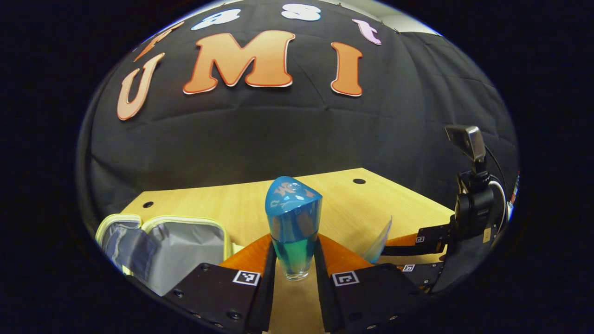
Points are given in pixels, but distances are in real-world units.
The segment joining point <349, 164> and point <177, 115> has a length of 30.9 inches.
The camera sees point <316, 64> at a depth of 17.4 inches.
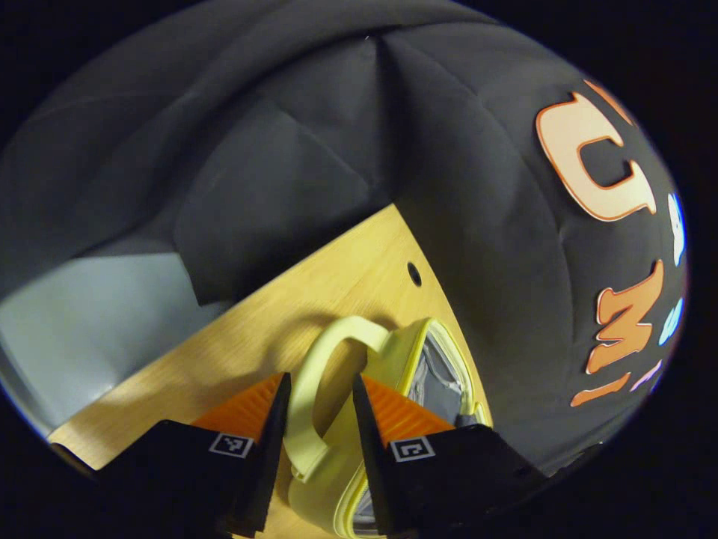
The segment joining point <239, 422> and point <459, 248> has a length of 23.8 inches.
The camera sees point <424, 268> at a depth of 23.6 inches.
